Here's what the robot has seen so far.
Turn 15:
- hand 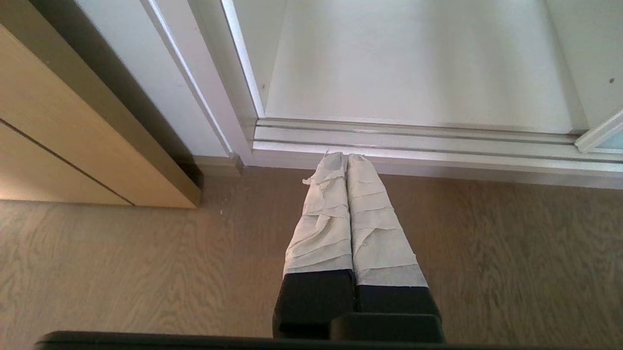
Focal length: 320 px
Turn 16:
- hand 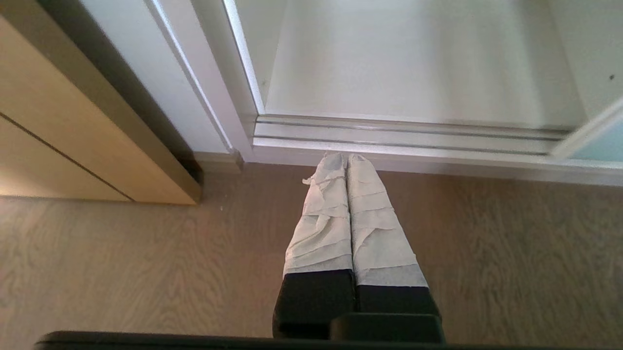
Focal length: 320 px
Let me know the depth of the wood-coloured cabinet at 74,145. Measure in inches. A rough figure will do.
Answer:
20 inches
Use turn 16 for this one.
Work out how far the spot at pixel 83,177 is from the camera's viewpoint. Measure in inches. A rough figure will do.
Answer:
24 inches
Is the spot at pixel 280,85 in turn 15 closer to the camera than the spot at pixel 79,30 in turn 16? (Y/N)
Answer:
N
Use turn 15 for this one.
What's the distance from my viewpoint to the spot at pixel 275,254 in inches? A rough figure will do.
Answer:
28 inches
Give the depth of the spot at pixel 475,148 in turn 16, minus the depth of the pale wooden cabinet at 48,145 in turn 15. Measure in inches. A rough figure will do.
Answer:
9 inches
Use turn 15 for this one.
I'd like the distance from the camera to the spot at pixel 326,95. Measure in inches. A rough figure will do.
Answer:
31 inches
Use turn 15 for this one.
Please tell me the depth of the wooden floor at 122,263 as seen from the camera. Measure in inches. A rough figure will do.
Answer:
28 inches
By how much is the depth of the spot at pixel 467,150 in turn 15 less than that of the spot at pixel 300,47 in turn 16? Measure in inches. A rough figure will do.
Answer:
5 inches
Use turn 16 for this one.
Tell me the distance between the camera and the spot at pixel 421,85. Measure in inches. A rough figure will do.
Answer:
31 inches
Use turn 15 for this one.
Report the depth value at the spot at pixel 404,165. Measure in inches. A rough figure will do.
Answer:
30 inches
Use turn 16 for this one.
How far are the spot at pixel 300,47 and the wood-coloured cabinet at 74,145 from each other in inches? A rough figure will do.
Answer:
23 inches
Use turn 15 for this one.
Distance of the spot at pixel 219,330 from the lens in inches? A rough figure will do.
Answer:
25 inches
